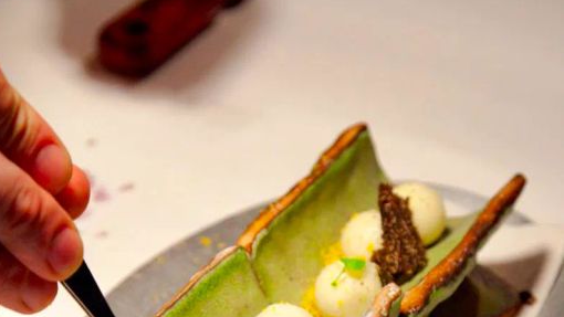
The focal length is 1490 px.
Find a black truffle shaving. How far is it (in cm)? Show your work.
Position in the image: (397, 240)
Edges: (388, 185), (403, 282)
Span in pixels = √((403 - 388)² + (282 - 185)²) = 98 px
Physical span ≈ 3.5 cm
Depth = focal length · physical span / span in pixels = 1490 · 3.5 / 98 = 53.2 cm
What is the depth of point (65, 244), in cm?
43.3
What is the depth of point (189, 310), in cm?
50.5
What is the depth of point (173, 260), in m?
0.572
